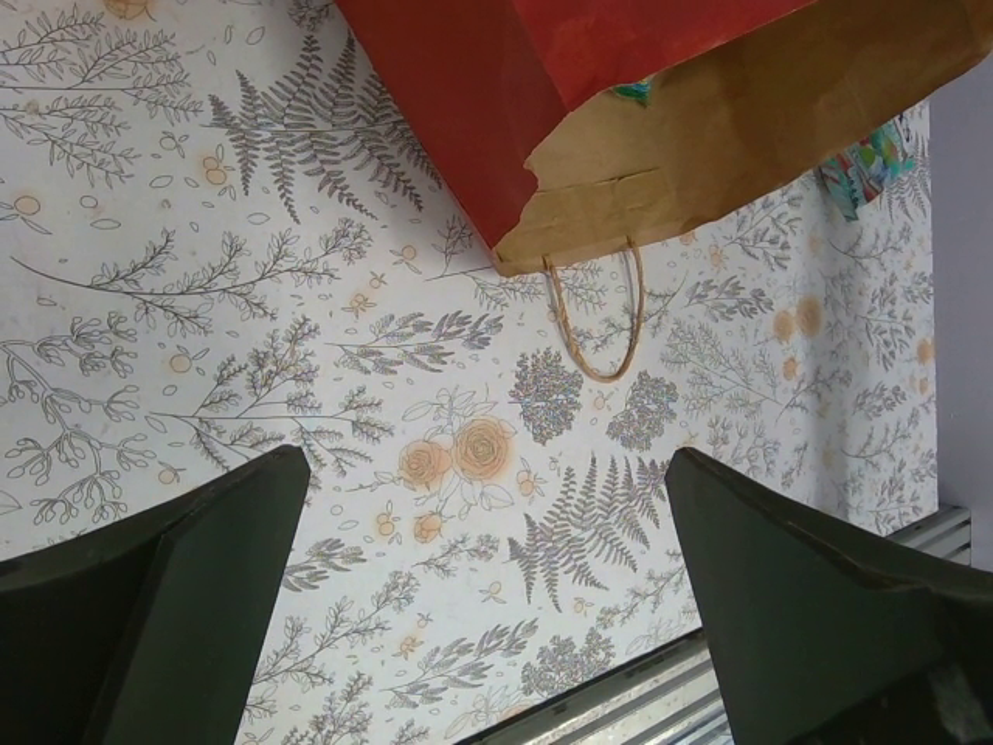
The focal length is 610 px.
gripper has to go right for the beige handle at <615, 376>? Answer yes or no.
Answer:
yes
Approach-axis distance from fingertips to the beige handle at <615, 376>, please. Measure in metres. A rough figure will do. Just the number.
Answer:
0.20
